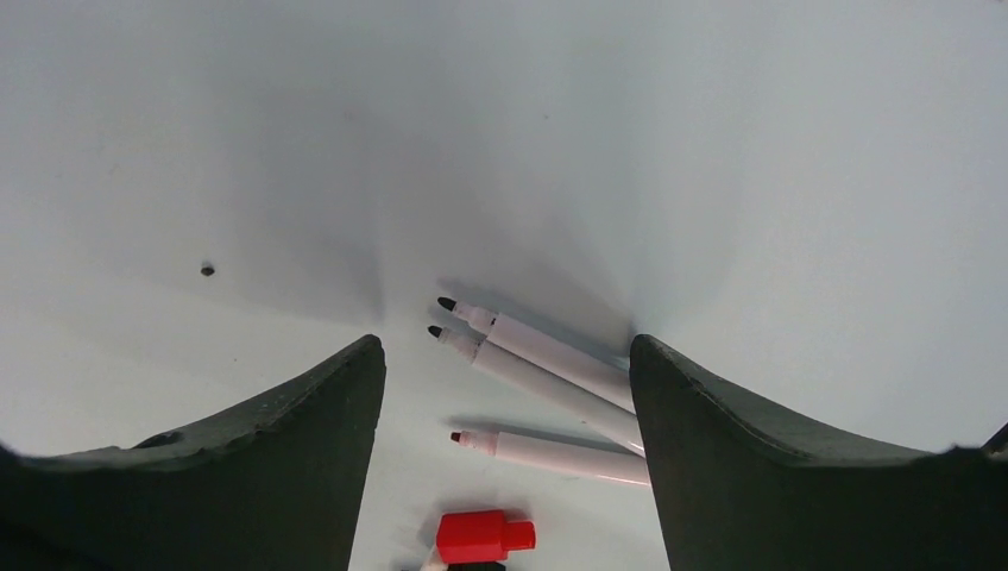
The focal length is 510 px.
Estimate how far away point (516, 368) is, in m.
0.160
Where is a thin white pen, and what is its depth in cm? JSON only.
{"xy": [558, 457], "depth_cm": 17.1}
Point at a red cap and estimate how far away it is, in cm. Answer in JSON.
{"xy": [477, 535], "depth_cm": 17.9}
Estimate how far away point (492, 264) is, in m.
0.148
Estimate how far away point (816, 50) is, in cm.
11.7
